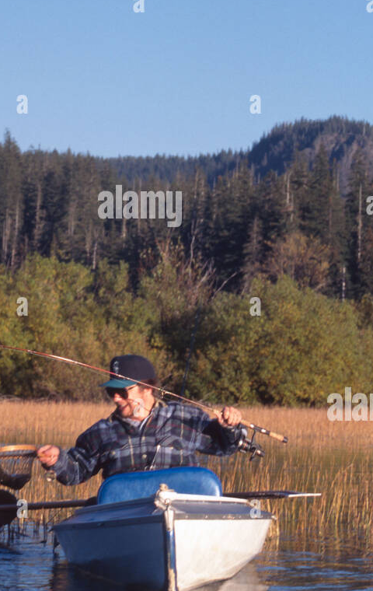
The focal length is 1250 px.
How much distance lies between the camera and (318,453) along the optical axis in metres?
29.6

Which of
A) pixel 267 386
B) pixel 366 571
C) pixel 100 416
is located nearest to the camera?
pixel 366 571

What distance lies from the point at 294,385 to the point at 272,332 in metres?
2.59

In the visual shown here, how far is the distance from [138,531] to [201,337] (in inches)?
1774

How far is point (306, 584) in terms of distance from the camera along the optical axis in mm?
13455

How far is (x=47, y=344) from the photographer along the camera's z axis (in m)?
56.7

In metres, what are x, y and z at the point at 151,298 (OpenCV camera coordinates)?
(-1.76, 0.18, 63.51)

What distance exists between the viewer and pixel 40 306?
57.1 meters

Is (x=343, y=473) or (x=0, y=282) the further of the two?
(x=0, y=282)

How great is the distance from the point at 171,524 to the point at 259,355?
1663 inches

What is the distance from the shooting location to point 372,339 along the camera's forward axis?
5695 cm

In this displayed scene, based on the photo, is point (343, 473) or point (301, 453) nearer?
point (343, 473)

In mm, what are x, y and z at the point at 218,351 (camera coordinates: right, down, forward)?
(1401, 2455, 54805)

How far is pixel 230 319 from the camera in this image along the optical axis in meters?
55.2

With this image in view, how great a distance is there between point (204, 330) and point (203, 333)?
180mm

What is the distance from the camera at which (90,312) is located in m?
61.1

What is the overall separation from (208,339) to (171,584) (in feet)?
146

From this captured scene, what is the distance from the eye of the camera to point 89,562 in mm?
13116

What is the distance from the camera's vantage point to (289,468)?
2463 cm

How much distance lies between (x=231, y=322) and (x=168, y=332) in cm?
649

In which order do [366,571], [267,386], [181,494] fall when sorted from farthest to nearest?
[267,386], [366,571], [181,494]

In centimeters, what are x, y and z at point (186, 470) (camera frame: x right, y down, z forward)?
(0, 175, 1268)
